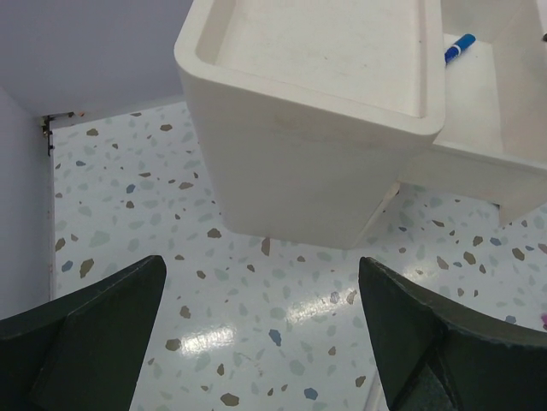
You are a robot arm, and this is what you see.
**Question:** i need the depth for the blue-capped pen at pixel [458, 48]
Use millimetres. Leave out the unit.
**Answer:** 391

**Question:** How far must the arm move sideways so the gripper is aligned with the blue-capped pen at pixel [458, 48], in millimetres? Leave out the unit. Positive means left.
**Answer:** -224

